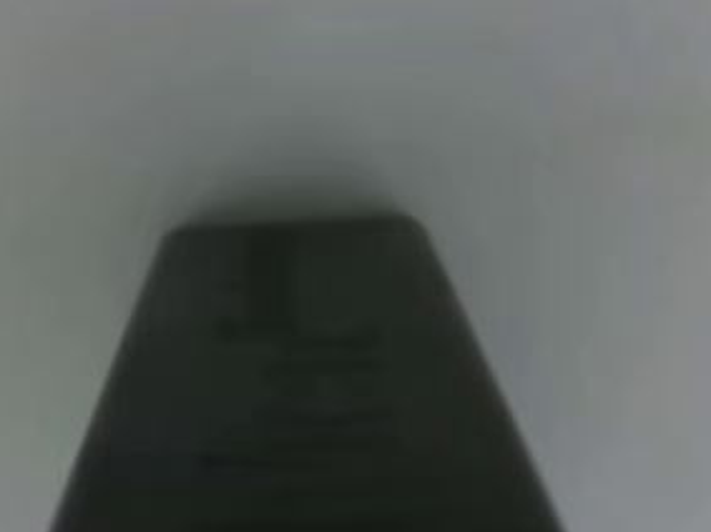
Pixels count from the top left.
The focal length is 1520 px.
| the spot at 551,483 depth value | 20.9 cm. |
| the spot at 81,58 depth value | 18.8 cm. |
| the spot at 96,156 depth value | 19.1 cm. |
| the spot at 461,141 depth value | 19.6 cm. |
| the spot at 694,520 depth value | 21.2 cm. |
